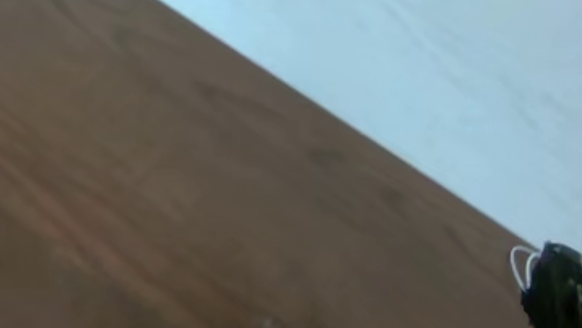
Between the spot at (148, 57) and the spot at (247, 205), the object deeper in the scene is the spot at (148, 57).
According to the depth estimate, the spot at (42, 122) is 40.0 cm from the camera.
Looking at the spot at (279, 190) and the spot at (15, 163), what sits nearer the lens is the spot at (15, 163).
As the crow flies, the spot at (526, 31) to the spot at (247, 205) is 32.4 cm.
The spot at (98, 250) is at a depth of 35.4 cm.
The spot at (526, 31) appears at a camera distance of 52.4 cm.
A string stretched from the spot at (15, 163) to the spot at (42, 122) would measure 4.8 cm.
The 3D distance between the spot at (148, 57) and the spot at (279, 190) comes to 19.3 cm.
